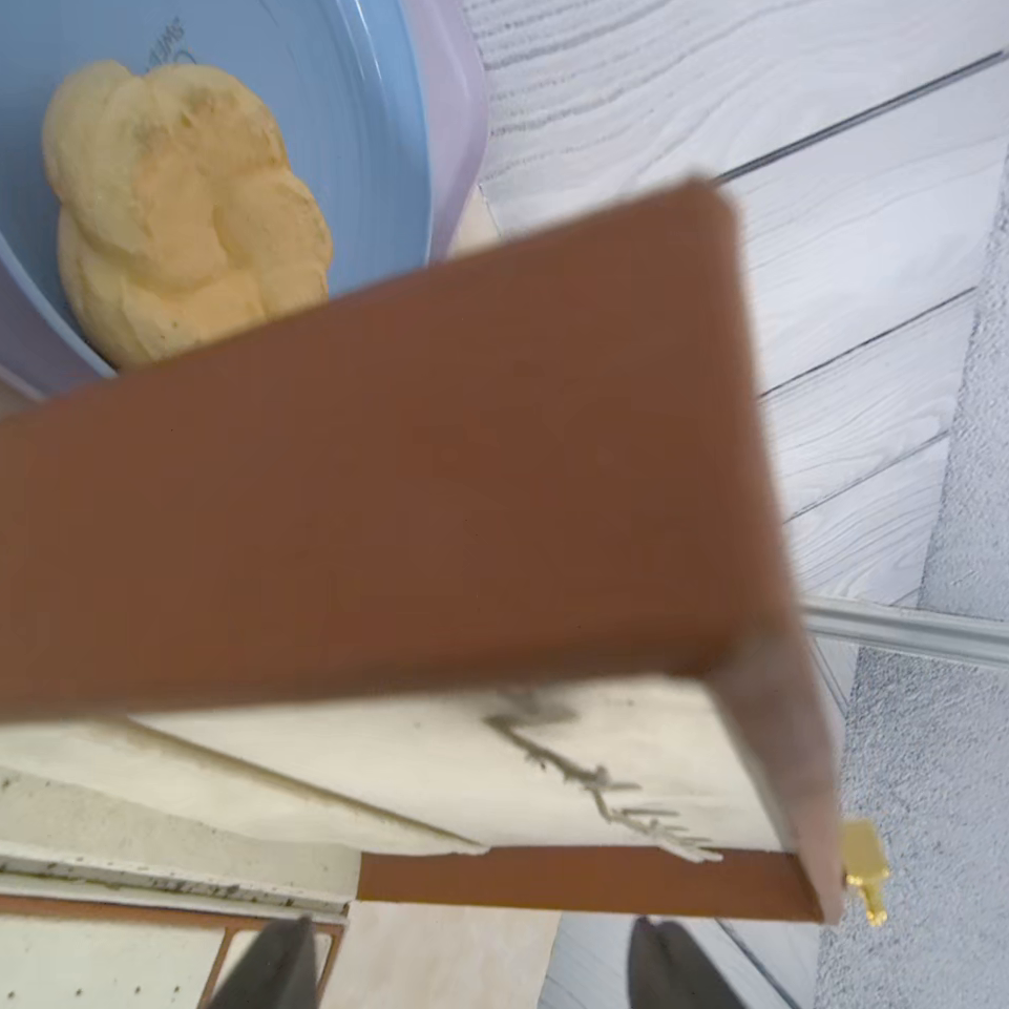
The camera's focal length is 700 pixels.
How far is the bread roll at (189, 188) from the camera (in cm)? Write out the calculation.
Physical size ≈ 7.4 cm
Edges: (57, 238), (287, 152)
Apparent size = √((287 − 57)² + (238 − 152)²) = 246 px
Distance = focal length × physical size ÷ apparent size = 700 × 7.4 ÷ 246 = 21.1 cm
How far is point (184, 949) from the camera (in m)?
0.206
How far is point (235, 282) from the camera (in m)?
0.216
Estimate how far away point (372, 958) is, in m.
0.402
